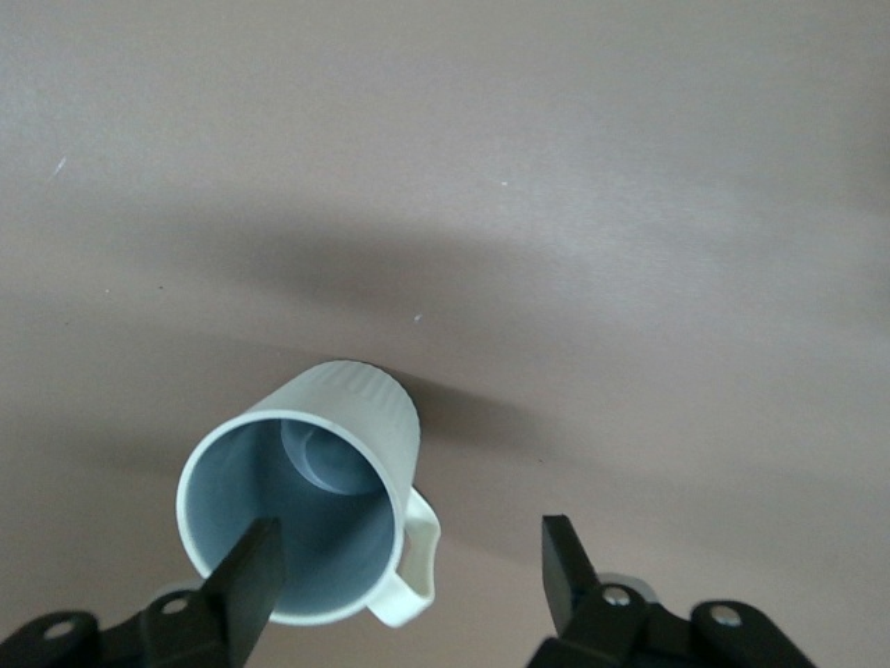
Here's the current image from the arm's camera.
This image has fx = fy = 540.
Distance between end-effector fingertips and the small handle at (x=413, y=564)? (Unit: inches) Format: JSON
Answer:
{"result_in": 5.8}
